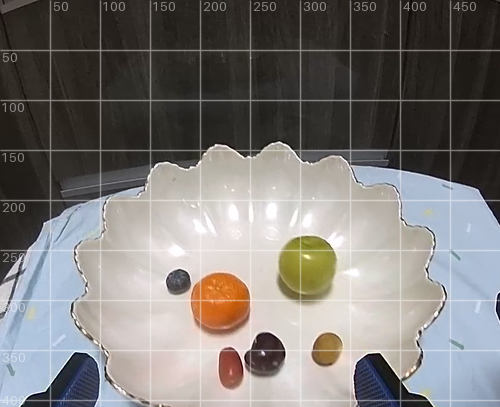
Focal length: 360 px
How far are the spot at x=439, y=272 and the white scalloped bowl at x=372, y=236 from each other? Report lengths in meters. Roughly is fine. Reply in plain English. Straight-line distance, the spot at x=439, y=272 to the white scalloped bowl at x=372, y=236: 0.08 m.
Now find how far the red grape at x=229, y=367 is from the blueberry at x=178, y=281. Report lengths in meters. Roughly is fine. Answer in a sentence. The segment joining the blueberry at x=178, y=281 and the red grape at x=229, y=367 has a length of 0.09 m.
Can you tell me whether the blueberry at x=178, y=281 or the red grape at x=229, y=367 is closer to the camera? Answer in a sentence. The blueberry at x=178, y=281 and the red grape at x=229, y=367 differ in depth, and the closer of them is the red grape.
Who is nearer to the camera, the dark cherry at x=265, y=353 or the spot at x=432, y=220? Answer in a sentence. Between the dark cherry at x=265, y=353 and the spot at x=432, y=220, the one that comes first in depth is the dark cherry at x=265, y=353.
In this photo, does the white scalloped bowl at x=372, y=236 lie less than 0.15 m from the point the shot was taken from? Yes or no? no
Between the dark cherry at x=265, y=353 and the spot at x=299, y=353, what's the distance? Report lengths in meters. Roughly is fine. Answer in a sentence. The straight-line distance between the dark cherry at x=265, y=353 and the spot at x=299, y=353 is 0.04 m.
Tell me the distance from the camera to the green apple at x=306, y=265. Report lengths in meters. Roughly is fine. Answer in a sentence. From the lens, the green apple at x=306, y=265 is about 0.28 m away.
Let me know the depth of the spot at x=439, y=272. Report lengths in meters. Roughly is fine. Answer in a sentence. The spot at x=439, y=272 is at a depth of 0.32 m.
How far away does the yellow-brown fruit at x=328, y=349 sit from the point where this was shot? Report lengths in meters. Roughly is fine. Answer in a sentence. In camera coordinates, the yellow-brown fruit at x=328, y=349 has a depth of 0.24 m.
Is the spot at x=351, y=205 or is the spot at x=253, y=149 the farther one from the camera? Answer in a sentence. Between the spot at x=351, y=205 and the spot at x=253, y=149, the one lying at greater depth is the spot at x=253, y=149.
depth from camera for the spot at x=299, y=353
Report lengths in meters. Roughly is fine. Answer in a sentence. Looking through the camera, the spot at x=299, y=353 is about 0.26 m away.
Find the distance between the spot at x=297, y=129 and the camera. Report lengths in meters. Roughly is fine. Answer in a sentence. The depth at the spot at x=297, y=129 is 0.57 m.
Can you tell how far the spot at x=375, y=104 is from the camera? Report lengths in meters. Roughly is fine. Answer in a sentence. The range from the camera to the spot at x=375, y=104 is 0.55 m.
